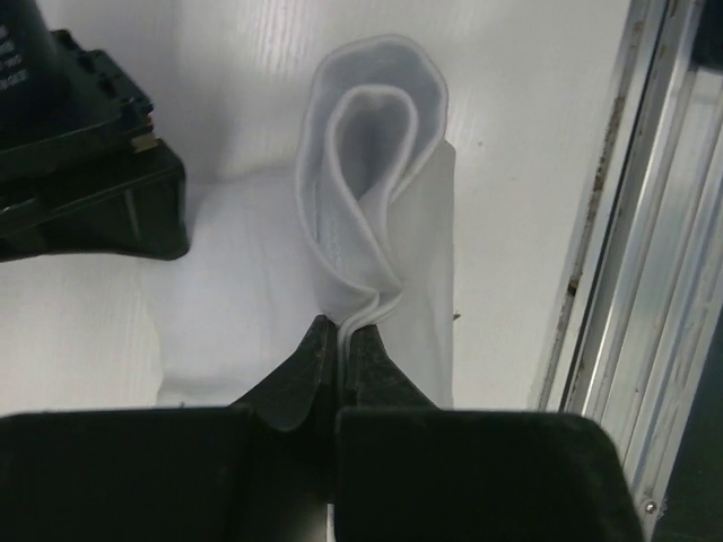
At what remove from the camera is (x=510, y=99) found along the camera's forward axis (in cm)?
27.3

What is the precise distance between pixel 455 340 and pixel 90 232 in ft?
0.714

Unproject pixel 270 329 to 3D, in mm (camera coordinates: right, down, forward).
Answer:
(-58, 32, 274)

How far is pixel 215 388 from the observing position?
0.275 m

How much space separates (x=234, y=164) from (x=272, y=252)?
5.6 centimetres

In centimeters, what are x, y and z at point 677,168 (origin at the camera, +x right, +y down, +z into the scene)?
(21.4, -7.4, 29.9)

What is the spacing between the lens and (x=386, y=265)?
5.28 inches

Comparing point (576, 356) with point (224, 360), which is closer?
point (224, 360)

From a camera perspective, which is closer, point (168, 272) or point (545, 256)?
point (168, 272)

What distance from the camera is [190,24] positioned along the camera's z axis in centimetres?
24.1

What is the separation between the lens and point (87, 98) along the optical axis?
15.8cm

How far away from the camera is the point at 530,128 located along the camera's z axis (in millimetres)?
278

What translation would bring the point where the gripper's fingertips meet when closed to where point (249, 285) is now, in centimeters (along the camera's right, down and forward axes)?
(-6.5, -1.1, 12.0)

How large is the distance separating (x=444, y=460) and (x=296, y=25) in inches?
10.64

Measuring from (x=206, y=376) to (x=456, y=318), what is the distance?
0.540 feet

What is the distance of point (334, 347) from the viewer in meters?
0.113

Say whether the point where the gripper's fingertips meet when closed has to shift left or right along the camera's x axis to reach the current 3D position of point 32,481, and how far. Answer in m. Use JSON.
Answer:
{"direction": "left", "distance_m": 0.017}

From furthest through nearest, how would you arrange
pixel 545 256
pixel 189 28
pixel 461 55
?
pixel 545 256 > pixel 461 55 > pixel 189 28

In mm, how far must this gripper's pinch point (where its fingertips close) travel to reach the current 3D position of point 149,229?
127

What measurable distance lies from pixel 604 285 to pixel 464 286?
0.338 feet

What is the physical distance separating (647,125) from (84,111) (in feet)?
1.052

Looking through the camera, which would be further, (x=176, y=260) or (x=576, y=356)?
(x=576, y=356)

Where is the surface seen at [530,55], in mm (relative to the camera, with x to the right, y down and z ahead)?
(102, -137, 270)

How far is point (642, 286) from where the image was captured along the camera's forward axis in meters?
0.311

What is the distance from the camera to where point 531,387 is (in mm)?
311

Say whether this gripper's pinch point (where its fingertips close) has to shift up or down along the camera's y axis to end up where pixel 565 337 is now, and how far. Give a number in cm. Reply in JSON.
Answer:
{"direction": "down", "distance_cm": 2.6}

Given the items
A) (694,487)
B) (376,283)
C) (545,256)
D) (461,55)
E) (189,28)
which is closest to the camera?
(376,283)
